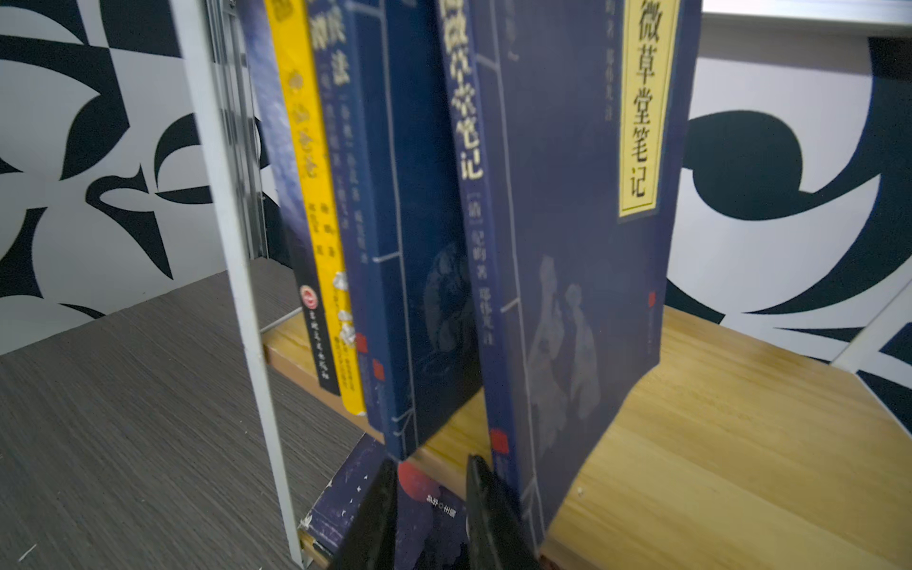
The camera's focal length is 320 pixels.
Question: Relative to my gripper, is the yellow label at [653, 81] on the left or the right?
Answer: Right.

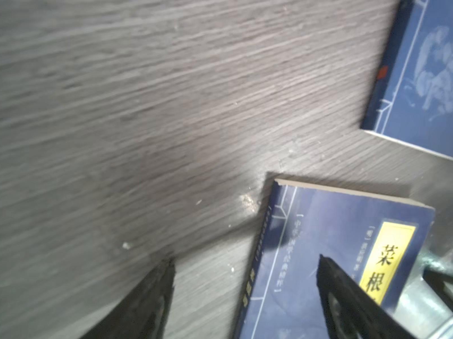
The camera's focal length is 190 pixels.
Question: Relative to my gripper, is the book at [368, 230] on the left or the right?
Answer: Right.

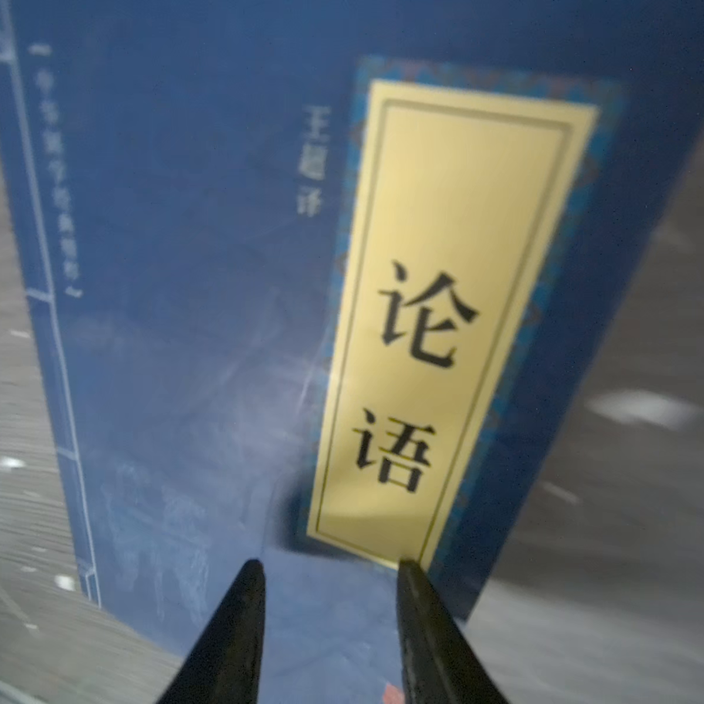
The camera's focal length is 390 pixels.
Question: Relative to my gripper, is the yellow title label at [470, 157] on the left or the right?
Answer: Right.

